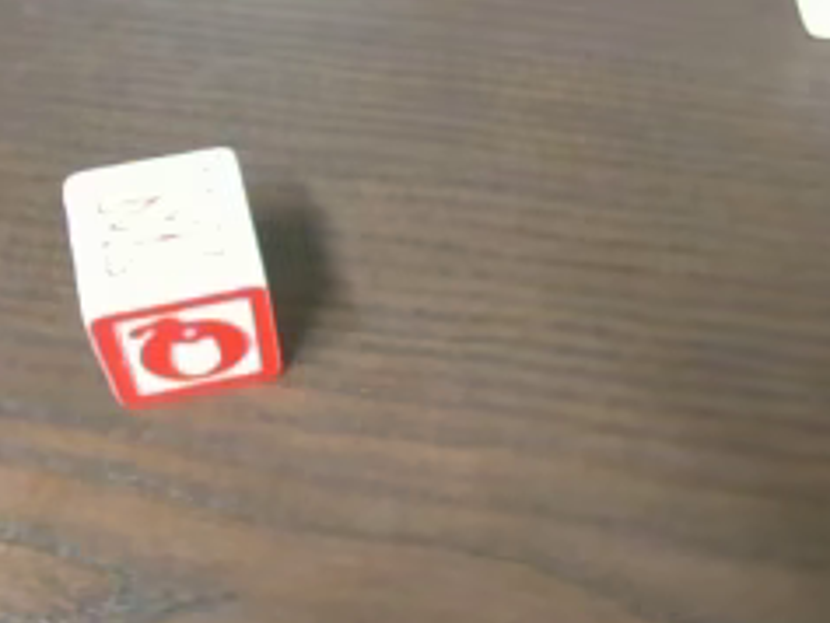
Query: How wide should I open the fingers to get around the picture block?
Result: My estimate is 1.1 in.
Query: At what distance from the camera does the picture block appear?
Result: 7.3 in from the camera.
